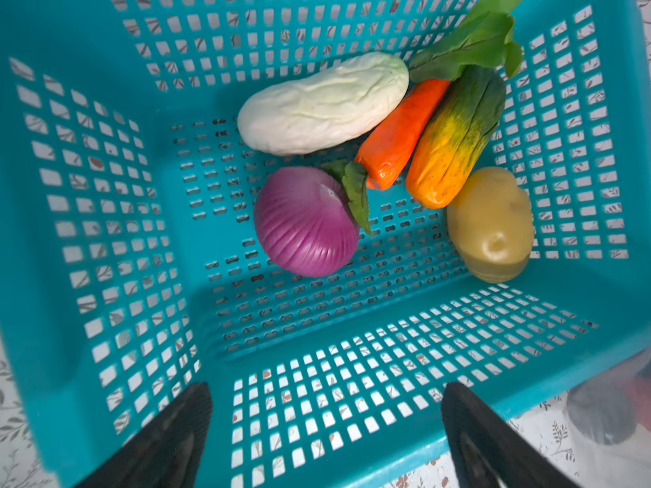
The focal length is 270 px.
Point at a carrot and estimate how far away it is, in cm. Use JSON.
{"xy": [386, 151], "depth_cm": 20.4}
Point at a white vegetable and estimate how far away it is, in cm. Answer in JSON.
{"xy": [299, 117], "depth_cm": 18.3}
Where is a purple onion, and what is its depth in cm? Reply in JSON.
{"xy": [307, 229], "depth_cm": 16.4}
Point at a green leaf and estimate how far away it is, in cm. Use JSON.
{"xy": [356, 177], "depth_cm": 20.0}
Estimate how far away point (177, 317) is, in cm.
18.3
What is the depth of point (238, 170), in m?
0.213
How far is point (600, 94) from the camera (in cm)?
18.6
